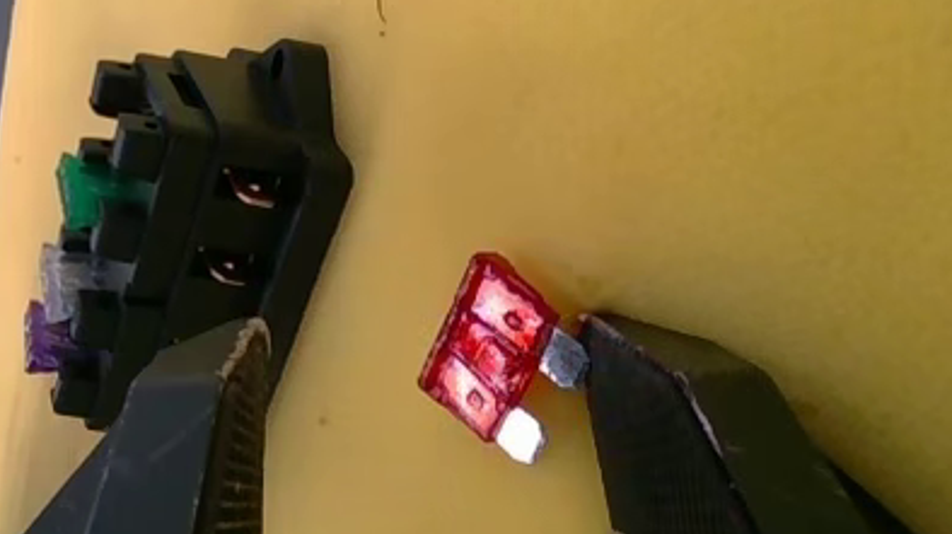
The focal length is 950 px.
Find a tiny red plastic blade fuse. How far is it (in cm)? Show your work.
Position in the image: (482, 361)
Edge pixels: (458, 417), (521, 278)
Size in pixels = sqrt((521 - 458)**2 + (417 - 278)**2) = 153 px
Real size ~ 1.8 cm
Distance = focal length * real size / size in pixels = 950 * 1.8 / 153 = 11.2 cm
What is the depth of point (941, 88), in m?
0.067
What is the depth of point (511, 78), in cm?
11.2
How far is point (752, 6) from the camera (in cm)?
8.2
